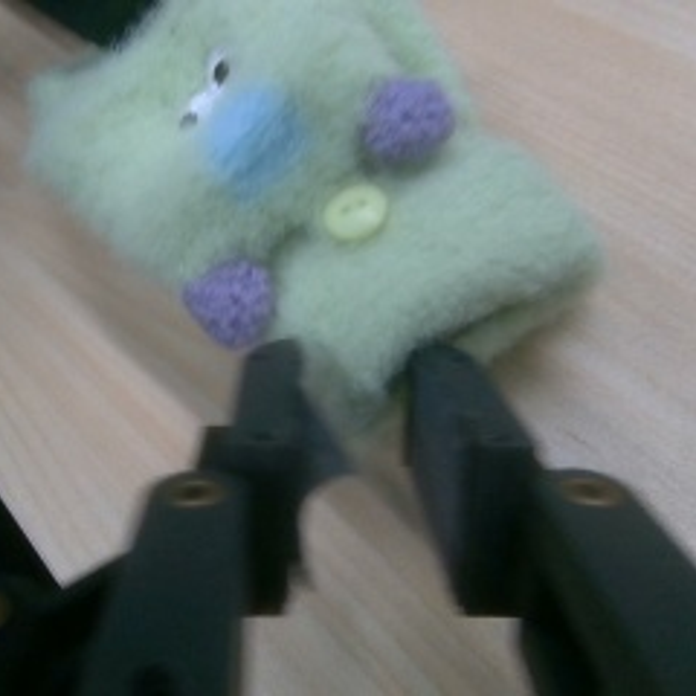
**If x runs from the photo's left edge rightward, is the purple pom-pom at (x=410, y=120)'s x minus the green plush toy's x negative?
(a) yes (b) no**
(b)

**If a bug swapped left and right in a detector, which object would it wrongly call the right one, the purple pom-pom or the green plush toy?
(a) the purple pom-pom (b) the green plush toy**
(b)

